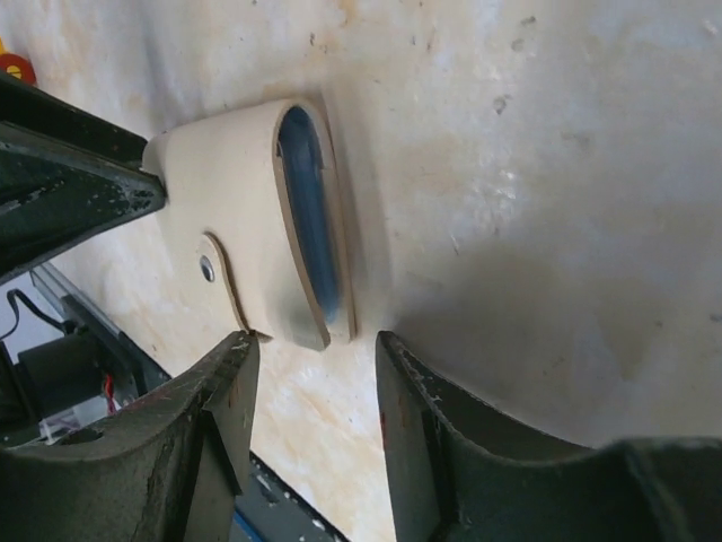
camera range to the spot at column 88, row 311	44.3 cm.
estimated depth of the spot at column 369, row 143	13.2 cm.
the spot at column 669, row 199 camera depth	8.7 cm.
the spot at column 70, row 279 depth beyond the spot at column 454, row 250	34.5 cm.
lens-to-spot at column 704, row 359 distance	9.1 cm.
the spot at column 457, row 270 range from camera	12.4 cm.
